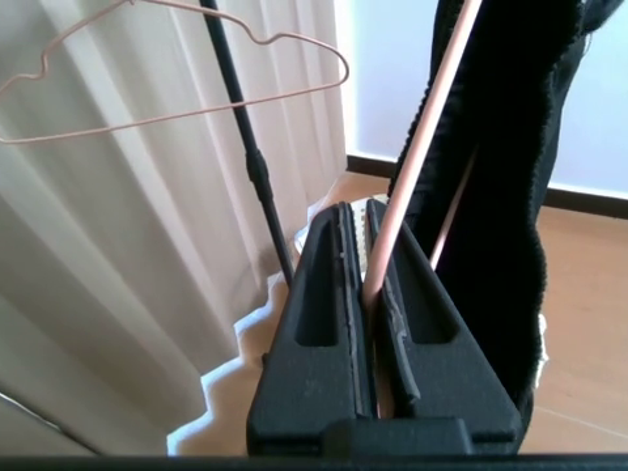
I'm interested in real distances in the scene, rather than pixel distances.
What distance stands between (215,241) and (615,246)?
133.5 centimetres

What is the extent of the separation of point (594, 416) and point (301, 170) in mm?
1144

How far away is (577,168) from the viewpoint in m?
1.46

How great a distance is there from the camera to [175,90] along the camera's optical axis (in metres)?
0.92

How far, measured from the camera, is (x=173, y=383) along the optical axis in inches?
43.60

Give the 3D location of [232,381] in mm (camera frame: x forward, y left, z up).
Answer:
(1340, 256, -458)

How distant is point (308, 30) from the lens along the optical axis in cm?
135.4

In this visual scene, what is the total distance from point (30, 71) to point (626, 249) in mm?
1708

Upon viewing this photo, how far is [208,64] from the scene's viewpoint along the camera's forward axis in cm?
98.8

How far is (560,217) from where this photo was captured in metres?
1.57

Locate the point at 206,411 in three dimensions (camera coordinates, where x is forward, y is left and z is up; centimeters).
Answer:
(126.7, 32.0, -52.2)

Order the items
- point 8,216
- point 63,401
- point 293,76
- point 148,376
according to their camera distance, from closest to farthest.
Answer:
1. point 8,216
2. point 63,401
3. point 148,376
4. point 293,76

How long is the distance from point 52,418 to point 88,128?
51.9cm

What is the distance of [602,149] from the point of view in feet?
4.53

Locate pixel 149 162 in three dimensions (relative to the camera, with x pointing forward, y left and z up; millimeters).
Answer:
(925, 353, 156)

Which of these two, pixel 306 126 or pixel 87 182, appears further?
pixel 306 126

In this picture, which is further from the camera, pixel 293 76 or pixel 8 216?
pixel 293 76

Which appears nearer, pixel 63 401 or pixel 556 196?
pixel 63 401

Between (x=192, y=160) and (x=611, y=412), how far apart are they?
124.5 cm

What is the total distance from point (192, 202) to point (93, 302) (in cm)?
34.8

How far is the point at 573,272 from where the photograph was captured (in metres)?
1.39

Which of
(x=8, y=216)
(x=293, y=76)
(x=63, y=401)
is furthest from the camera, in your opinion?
(x=293, y=76)

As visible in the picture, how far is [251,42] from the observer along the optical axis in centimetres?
110.3
